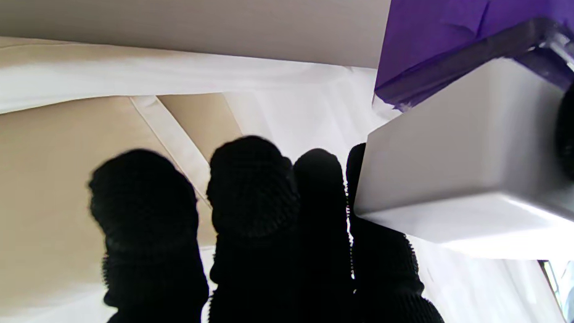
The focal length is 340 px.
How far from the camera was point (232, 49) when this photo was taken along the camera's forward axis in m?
0.511

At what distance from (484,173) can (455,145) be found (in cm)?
1.1

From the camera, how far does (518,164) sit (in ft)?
0.194

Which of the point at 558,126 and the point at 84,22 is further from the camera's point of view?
the point at 84,22

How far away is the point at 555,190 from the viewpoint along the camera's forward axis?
60 millimetres

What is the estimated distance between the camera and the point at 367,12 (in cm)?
50.9

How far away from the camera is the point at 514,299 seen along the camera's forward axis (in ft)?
2.278

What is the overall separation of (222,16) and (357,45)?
27.2 cm

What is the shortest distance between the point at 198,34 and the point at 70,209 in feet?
0.866

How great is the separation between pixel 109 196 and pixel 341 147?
54.5 cm

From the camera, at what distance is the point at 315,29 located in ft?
1.711

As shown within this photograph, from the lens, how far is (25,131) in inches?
13.89

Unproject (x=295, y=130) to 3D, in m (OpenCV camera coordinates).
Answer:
(0.015, -0.051, 0.553)

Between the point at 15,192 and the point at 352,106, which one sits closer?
the point at 15,192

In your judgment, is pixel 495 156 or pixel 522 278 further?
pixel 522 278

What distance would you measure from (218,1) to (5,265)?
346 mm

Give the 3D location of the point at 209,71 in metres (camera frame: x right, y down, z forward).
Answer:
(-0.111, -0.130, 0.493)

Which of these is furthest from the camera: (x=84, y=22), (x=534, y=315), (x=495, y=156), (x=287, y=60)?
(x=534, y=315)

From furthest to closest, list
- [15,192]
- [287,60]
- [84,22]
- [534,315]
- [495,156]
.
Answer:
[534,315] > [287,60] > [84,22] > [15,192] > [495,156]

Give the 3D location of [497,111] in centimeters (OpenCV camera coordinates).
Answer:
(3.9, -0.9, 6.2)

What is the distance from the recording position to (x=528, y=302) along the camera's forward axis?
2.343 feet

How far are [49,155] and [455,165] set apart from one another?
400 millimetres

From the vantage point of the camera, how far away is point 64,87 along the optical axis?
0.382 meters
